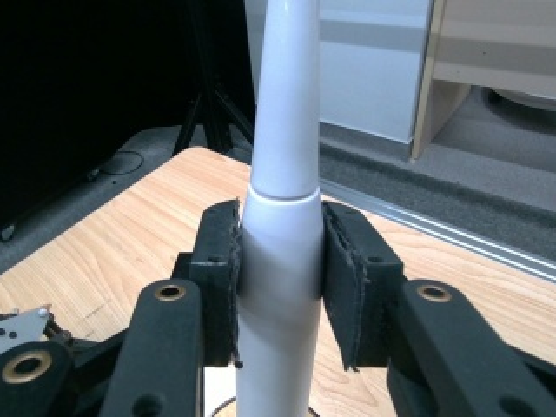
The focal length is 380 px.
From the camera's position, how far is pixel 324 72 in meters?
1.464

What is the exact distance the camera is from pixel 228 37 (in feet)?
4.581

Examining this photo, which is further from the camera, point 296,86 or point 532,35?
point 532,35

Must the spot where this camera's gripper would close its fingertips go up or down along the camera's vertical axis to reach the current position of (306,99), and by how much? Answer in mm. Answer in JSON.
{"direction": "up", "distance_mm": 29}

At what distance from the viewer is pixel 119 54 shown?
52.27 inches

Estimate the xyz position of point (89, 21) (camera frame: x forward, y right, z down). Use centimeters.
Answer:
(119.3, -62.4, -61.9)

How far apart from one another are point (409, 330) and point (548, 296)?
0.360m

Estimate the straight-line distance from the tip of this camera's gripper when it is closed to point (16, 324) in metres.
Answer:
0.218

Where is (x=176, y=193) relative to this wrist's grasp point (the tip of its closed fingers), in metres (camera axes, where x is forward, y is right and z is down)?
(0.395, -0.139, -0.027)

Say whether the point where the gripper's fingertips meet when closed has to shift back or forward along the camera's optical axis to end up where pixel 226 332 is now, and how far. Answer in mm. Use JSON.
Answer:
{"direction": "back", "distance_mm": 36}

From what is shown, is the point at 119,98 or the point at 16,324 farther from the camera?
the point at 119,98

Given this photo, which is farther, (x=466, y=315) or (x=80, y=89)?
(x=80, y=89)

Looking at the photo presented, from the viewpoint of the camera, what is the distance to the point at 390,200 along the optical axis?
52.60 inches

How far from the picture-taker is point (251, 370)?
0.109m

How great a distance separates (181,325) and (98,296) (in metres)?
0.383

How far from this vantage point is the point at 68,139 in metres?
1.294

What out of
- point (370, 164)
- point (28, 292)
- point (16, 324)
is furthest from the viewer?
point (370, 164)

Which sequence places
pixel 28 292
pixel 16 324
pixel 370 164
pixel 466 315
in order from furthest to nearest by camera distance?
pixel 370 164
pixel 28 292
pixel 16 324
pixel 466 315

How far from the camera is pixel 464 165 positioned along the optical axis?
1.403 meters

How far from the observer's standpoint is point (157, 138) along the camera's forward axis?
5.590 feet

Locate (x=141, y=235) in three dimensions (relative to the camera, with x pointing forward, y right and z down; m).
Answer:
(0.454, -0.169, 0.033)

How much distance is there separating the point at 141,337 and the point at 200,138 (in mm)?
1715

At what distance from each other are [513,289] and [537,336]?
4.6cm

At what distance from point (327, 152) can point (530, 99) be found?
2.563ft

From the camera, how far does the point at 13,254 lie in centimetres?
123.5

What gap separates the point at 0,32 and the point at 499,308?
4.333 feet

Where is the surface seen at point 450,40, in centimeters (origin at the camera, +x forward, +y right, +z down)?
(115.1, 50.6, -49.4)
